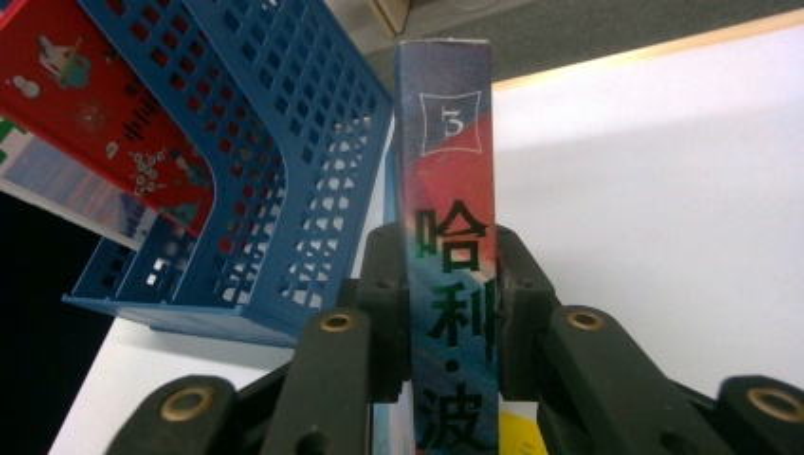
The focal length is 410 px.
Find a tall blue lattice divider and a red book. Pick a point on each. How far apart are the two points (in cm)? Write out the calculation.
Tall blue lattice divider: at (258, 74), depth ≈ 27.5 cm
Red book: at (76, 97), depth ≈ 27.2 cm
Offset across the image ≈ 12.1 cm
Depth offset = 27.5 - 27.2 = 0.3 cm
Distance = √(offset across the image² + depth offset²) = √(12.1² + 0.3²) = 12.1 cm
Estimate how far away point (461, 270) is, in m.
0.08
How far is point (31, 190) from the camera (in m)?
0.30
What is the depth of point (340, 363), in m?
0.06
